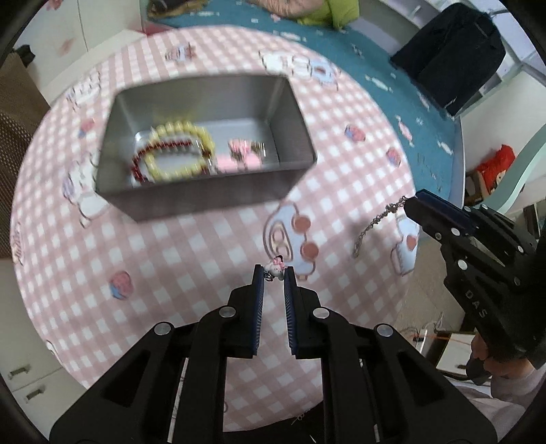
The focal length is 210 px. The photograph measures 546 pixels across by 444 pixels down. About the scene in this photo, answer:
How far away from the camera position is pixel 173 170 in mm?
169

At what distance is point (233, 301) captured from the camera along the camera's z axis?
89 millimetres

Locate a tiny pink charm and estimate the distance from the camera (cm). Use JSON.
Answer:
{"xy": [276, 268], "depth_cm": 12.8}

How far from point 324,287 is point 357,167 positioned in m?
0.139

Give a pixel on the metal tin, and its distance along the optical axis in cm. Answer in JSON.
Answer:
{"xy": [212, 201], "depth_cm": 15.0}

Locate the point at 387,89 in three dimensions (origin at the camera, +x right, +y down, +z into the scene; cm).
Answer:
(57.9, -66.0, 79.3)

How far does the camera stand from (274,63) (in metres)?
0.242

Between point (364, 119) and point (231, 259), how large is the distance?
0.833 feet

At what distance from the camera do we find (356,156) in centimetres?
22.7

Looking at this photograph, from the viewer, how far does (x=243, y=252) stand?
17.0 cm

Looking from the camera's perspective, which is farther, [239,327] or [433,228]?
[433,228]

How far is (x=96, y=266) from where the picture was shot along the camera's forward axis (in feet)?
0.432

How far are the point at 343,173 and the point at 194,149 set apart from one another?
0.155m

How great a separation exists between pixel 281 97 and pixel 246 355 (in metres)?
0.187

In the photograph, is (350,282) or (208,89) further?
(350,282)

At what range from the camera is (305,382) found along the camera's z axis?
0.151m

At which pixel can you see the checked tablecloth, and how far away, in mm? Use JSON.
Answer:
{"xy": [204, 246], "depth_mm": 163}

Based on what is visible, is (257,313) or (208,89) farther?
(208,89)

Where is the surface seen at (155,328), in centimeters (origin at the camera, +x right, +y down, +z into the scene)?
(-4.5, 4.1, 6.3)

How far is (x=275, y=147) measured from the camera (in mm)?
202
